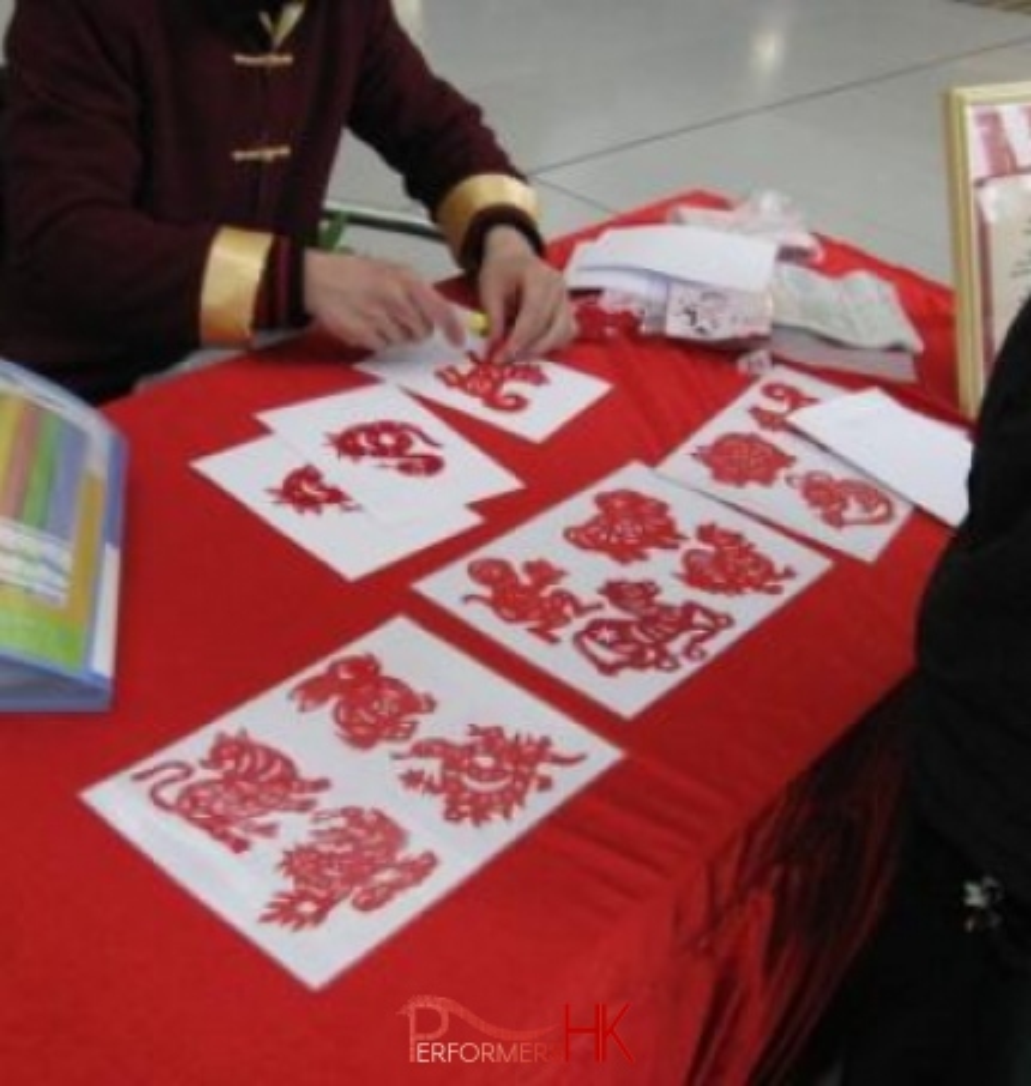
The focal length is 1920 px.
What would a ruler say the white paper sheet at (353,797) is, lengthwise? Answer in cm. About 29.0 cm.
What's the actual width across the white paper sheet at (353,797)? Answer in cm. About 17.6 cm.
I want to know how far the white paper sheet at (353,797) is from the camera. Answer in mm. About 1225 mm.
